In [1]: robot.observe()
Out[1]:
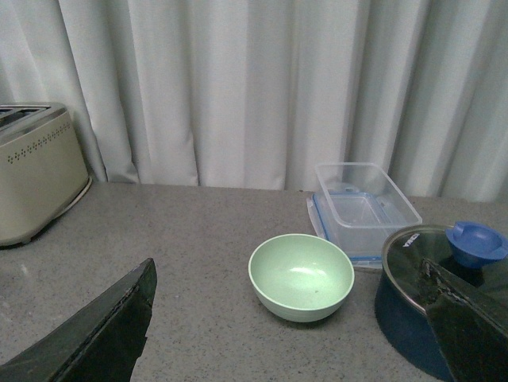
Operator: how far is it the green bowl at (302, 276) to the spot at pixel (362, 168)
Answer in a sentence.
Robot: A string stretched from the green bowl at (302, 276) to the spot at pixel (362, 168) would measure 29.7 cm.
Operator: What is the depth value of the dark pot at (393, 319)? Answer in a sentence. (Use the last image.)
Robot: The estimated depth of the dark pot at (393, 319) from the camera is 35.4 cm.
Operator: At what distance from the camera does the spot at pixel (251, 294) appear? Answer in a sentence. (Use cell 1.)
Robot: The distance between the lens and the spot at pixel (251, 294) is 43.3 cm.
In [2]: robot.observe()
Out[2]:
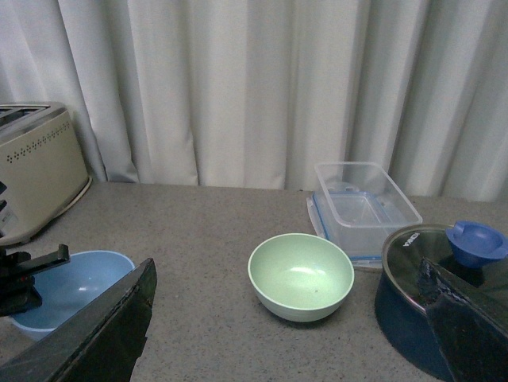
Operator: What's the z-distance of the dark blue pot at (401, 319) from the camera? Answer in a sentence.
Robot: The depth of the dark blue pot at (401, 319) is 33.7 cm.
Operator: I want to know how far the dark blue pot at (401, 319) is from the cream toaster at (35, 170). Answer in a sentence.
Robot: Measured in 3D, the distance from the dark blue pot at (401, 319) to the cream toaster at (35, 170) is 58.9 cm.
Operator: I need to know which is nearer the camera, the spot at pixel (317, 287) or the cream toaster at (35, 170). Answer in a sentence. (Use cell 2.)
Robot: Of the cream toaster at (35, 170) and the spot at pixel (317, 287), the one nearer the lens is the spot at pixel (317, 287).
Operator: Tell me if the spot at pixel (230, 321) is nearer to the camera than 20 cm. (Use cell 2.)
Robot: No
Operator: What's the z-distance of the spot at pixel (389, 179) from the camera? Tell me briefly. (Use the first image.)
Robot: The spot at pixel (389, 179) sits 57.9 cm from the camera.
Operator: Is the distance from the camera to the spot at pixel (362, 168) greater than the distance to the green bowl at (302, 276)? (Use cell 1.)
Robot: Yes
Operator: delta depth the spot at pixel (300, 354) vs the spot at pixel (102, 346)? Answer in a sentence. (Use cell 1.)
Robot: Depth-wise, the spot at pixel (300, 354) exceeds the spot at pixel (102, 346) by 28.7 cm.
